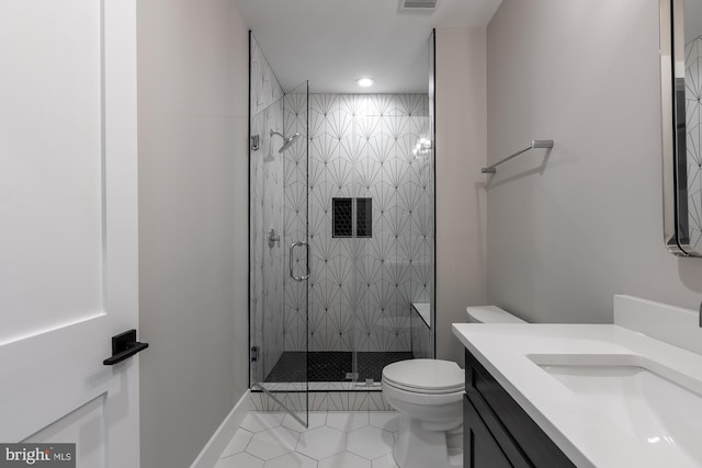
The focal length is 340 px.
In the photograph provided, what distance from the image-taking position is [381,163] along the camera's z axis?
2.74 metres

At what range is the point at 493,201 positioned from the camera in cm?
218

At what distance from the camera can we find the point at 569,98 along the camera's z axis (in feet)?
4.53

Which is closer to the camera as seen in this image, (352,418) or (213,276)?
(213,276)

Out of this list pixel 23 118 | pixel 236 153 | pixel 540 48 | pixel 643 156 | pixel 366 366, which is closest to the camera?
pixel 23 118

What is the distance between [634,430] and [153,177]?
59.6 inches

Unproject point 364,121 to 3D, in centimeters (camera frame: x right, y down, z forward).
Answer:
(12, -98, 294)

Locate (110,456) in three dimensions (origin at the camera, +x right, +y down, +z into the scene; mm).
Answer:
(-590, 546, 829)

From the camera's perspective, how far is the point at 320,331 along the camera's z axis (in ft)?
9.86

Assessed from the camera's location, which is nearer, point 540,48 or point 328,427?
point 540,48

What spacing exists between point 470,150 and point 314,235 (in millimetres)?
1475

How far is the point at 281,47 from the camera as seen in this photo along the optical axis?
2477mm

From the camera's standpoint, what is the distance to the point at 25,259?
0.65 meters

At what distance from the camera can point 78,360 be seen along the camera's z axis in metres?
0.75

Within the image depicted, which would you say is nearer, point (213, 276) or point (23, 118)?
point (23, 118)

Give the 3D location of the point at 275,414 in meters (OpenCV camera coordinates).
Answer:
(-0.50, 1.21, 2.25)

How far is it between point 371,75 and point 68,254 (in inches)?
104

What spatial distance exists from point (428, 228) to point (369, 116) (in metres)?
1.19

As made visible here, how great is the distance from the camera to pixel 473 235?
2.28 metres

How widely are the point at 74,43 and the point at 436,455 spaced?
81.4 inches

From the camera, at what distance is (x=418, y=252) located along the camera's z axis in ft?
8.41

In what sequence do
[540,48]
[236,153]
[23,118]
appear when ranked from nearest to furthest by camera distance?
[23,118] → [540,48] → [236,153]

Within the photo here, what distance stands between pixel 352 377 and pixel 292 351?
54 cm
